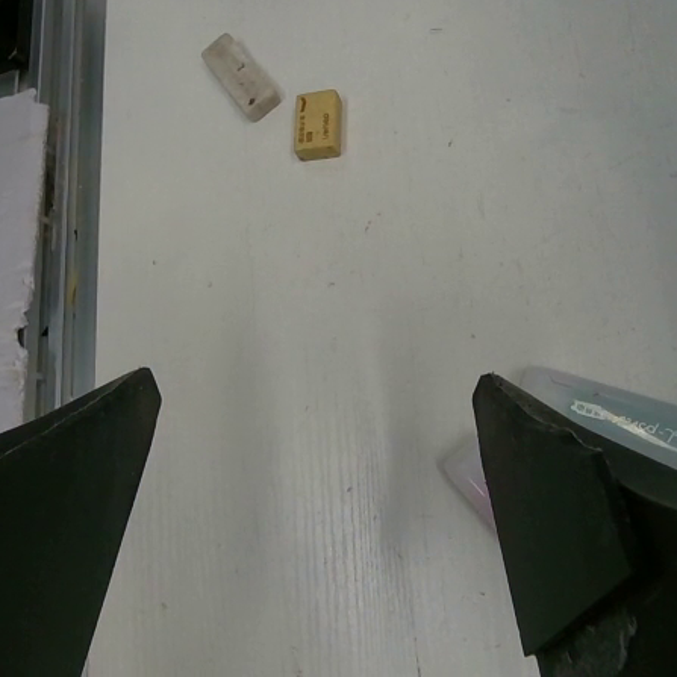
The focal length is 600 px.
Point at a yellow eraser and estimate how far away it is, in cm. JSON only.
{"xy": [318, 124], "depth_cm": 29.8}
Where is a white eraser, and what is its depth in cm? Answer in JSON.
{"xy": [241, 74], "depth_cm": 32.5}
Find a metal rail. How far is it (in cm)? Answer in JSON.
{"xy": [67, 177], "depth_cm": 36.3}
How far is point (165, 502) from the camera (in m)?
0.284
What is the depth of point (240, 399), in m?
0.286
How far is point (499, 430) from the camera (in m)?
0.131
